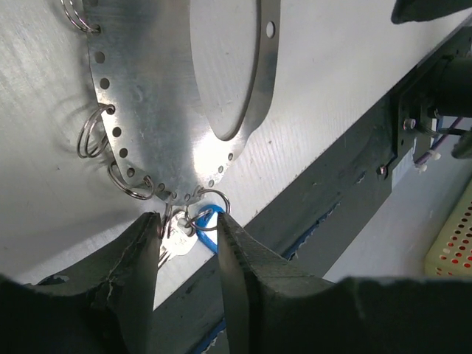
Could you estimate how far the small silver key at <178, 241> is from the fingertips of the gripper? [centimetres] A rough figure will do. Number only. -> 3
